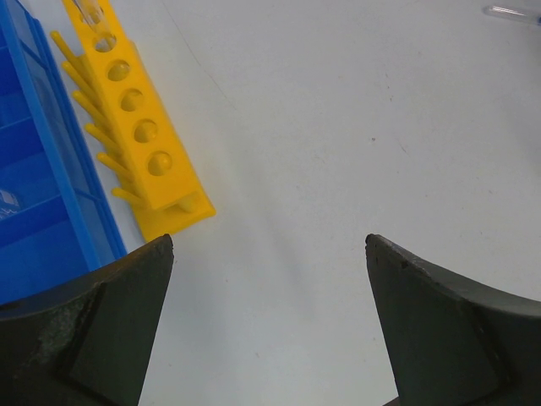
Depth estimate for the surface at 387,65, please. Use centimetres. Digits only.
40.1
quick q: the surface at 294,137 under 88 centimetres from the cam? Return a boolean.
true
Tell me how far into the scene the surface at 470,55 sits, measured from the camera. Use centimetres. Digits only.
40.9
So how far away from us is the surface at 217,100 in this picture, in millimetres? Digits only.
380
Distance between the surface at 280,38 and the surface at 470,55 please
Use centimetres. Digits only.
23.9
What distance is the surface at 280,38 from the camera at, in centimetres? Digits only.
40.2
